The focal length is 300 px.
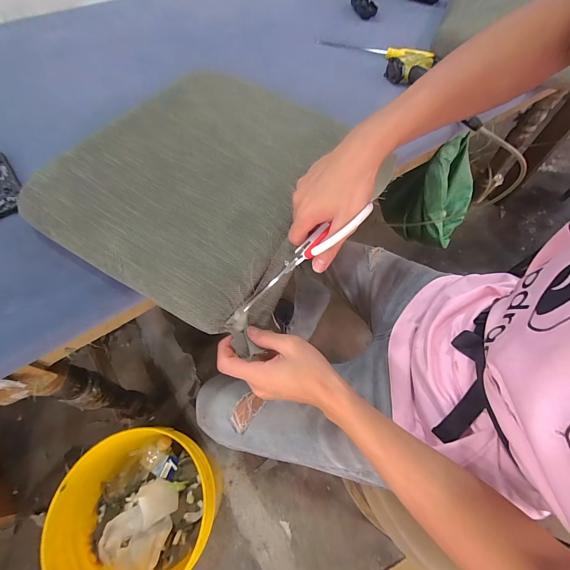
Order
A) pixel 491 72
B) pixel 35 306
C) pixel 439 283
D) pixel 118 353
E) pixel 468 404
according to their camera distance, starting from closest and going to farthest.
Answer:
1. pixel 491 72
2. pixel 468 404
3. pixel 35 306
4. pixel 439 283
5. pixel 118 353

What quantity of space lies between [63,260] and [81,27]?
77.9 cm

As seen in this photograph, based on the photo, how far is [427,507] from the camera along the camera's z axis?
287 mm

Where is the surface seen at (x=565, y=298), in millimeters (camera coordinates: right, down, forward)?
(221, 11, 235)

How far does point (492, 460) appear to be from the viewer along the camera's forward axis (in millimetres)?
325

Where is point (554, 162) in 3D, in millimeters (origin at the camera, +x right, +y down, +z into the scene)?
(1532, -698, 1690)

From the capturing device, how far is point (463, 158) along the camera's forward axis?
31.20 inches

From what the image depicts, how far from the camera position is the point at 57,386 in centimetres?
54.7

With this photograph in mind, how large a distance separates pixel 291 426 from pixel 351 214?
0.323m

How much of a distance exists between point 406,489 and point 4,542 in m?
1.187

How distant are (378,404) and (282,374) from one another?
195 millimetres

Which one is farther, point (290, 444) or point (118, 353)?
point (118, 353)

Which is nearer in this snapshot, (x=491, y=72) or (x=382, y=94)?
(x=491, y=72)

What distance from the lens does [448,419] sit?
35.7 centimetres

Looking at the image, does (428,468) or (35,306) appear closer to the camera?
(428,468)

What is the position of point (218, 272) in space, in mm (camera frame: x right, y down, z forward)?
(-81, -16, 363)

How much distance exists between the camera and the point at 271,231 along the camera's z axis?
41.0cm

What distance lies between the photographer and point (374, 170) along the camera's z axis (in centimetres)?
30.6

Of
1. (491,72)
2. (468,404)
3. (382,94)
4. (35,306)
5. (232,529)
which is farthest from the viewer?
(232,529)

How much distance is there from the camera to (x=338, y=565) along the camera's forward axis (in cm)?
83.8

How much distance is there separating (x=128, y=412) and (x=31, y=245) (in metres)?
0.592

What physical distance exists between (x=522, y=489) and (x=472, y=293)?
0.747 feet

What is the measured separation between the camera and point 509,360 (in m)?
0.251
